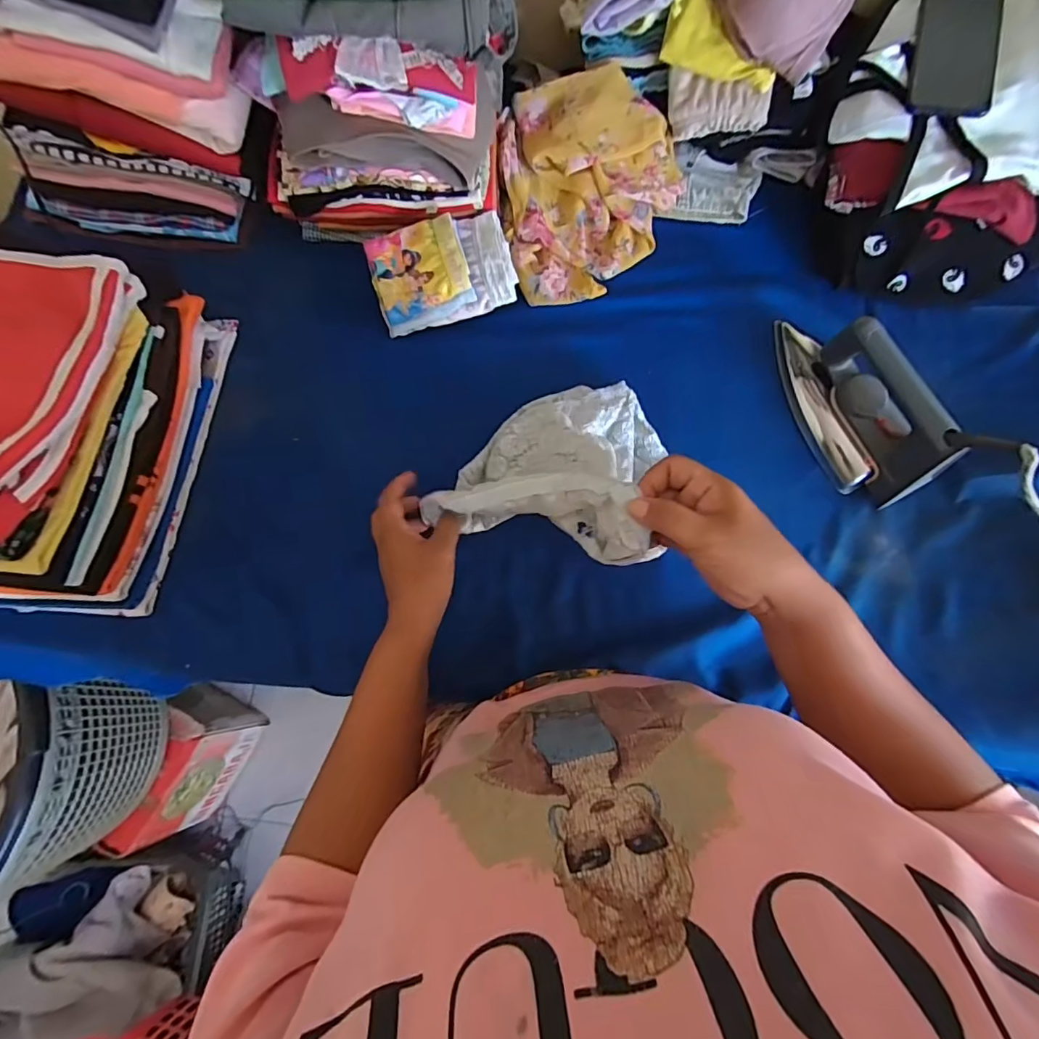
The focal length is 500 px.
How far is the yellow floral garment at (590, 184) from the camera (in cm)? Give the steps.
Edge pixels: (589, 68), (589, 300)
Physical size ~ 26.7 cm
Apparent size = 300 - 68 = 232 px
Distance from the camera = focal length * physical size / apparent size = 500 * 26.7 / 232 = 57.5 cm
